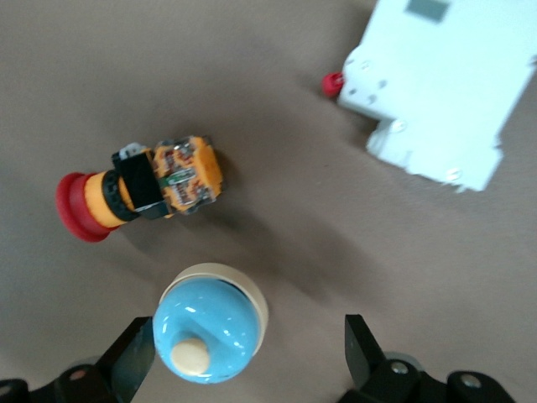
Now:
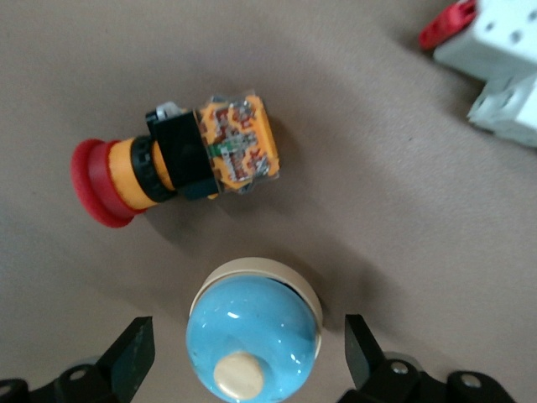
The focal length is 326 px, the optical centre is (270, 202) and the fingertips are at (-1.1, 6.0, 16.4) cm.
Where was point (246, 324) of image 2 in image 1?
[199, 317]
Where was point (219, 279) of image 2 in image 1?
[181, 280]
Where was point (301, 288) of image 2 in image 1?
[246, 287]
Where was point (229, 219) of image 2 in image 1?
[188, 231]
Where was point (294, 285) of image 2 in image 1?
[239, 284]
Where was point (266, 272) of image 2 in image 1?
[216, 275]
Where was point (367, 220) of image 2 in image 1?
[299, 230]
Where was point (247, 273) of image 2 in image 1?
[201, 276]
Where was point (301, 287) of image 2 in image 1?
[246, 286]
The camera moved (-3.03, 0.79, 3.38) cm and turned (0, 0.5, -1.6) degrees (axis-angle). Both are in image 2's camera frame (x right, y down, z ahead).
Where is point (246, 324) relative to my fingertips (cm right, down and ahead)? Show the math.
Same point in image 1: (199, 317)
Lens distortion: small
Corrected for the turn = (199, 317) rotated by (0, -0.5, 1.6) degrees = (193, 315)
Shift in x = 193 − 246 = -53 px
Pixels from centre = 193 − 270 = -77 px
Depth = (focal length × move right − pixels from centre × move ahead) / shift = (326 × (-3.03) − (-77) × 3.38) / (-53) = (-987.78 − (-260.26)) / (-53) = -727.52 / (-53) = 13.7 cm
Right of the camera = (x − centre x) × depth / focal length = (246 − 270) × 13.7 / 326 = -1.0 cm
Down from the camera = (y − centre y) × depth / focal length = (324 − 202) × 13.7 / 326 = 5.1 cm
Offset = (right, down, depth) − fingertips = (-1.0, 5.1, 13.7) − (-1.1, 6.0, 16.4) = (0.1, -0.9, -2.7) cm
If I closed now, would that point be between the fingertips? maybe
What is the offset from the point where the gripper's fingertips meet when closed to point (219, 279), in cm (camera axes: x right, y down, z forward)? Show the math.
Same point in image 1: (181, 280)
Lens distortion: small
Corrected for the turn = (181, 280) rotated by (0, -0.5, 1.6) degrees = (176, 278)
Shift in x = 176 − 219 = -43 px
Pixels from centre = 176 − 270 = -94 px
Depth = (focal length × move right − pixels from centre × move ahead) / shift = (326 × (-3.03) − (-94) × 3.38) / (-43) = (-987.78 − (-317.72)) / (-43) = -670.06 / (-43) = 15.6 cm
Right of the camera = (x − centre x) × depth / focal length = (219 − 270) × 15.6 / 326 = -2.4 cm
Down from the camera = (y − centre y) × depth / focal length = (279 − 202) × 15.6 / 326 = 3.7 cm
Offset = (right, down, depth) − fingertips = (-2.4, 3.7, 15.6) − (-1.1, 6.0, 16.4) = (-1.3, -2.3, -0.8) cm
If I closed now, would that point be between the fingertips? no
